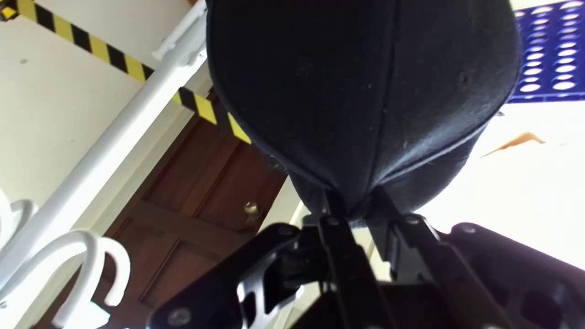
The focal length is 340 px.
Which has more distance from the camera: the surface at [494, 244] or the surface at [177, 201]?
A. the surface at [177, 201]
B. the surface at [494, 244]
A

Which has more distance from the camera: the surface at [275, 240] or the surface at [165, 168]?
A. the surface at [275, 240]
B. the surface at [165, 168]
B

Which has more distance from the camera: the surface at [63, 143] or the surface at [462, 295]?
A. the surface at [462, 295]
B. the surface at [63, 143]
B

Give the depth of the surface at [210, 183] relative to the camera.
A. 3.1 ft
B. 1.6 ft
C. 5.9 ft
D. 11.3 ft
C

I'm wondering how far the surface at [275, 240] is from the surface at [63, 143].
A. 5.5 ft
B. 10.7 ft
A

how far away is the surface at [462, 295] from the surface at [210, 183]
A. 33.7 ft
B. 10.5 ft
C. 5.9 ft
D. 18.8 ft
C

